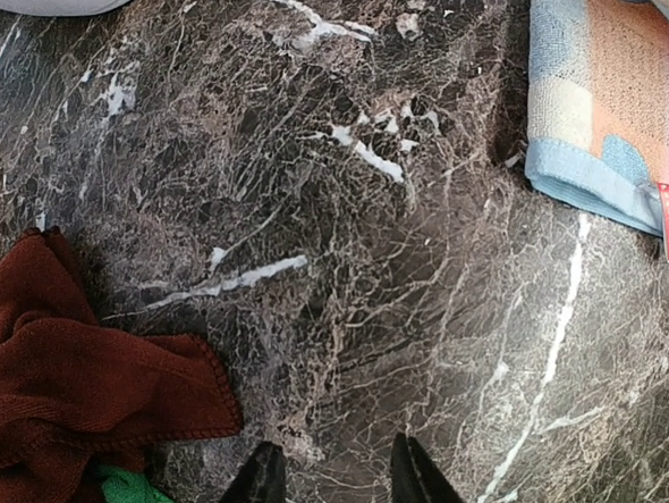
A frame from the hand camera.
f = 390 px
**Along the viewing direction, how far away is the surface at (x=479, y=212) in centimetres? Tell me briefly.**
Close to 16.1 cm.

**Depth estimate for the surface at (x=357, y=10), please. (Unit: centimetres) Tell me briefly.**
About 16.8 cm from the camera.

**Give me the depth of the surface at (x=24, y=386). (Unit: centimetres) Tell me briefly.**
13.5 cm or so.

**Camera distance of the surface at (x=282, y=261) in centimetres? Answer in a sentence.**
That's 17.0 cm.

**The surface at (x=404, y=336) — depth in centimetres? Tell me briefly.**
About 16.4 cm from the camera.

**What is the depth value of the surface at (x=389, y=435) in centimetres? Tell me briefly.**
16.3 cm from the camera.

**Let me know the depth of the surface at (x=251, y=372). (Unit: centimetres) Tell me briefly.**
Roughly 17.1 cm.

